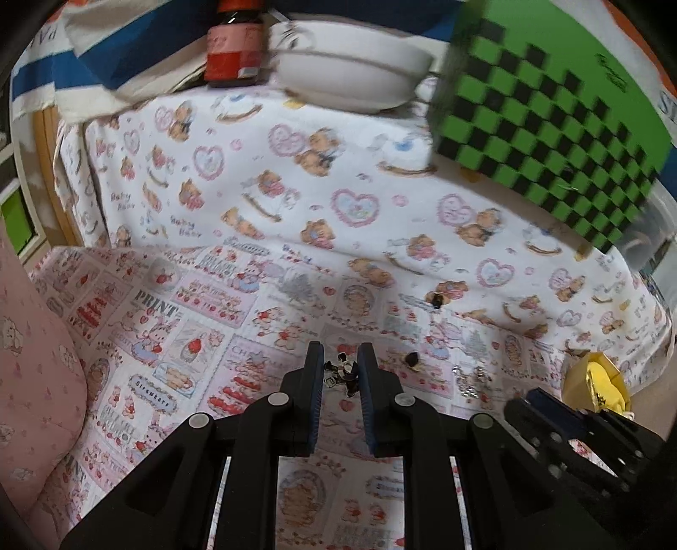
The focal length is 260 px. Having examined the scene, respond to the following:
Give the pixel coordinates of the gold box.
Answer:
(593, 381)

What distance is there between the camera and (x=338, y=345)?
0.189 m

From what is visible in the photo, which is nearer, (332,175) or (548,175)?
(548,175)

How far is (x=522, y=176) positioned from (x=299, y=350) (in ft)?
0.614

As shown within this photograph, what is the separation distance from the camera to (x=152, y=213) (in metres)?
0.243

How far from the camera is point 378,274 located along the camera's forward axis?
0.772 ft

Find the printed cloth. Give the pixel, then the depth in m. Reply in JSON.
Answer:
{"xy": [203, 322], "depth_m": 0.182}

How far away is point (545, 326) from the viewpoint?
0.723 feet

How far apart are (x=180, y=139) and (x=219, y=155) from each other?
0.160 ft

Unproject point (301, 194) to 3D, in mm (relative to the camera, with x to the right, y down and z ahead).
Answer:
(-27, -68, 194)

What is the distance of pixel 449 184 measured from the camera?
0.513ft

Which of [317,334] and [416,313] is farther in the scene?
[416,313]

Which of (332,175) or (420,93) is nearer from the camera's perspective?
(332,175)

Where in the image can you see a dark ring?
[411,361]

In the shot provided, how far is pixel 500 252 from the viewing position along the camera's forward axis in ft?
0.592

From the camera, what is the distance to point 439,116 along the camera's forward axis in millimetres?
131

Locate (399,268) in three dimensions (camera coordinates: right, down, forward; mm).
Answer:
(54, -12, 220)

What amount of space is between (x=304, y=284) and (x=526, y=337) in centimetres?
25.1

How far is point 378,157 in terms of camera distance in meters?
0.158

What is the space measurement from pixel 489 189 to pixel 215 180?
21.7cm
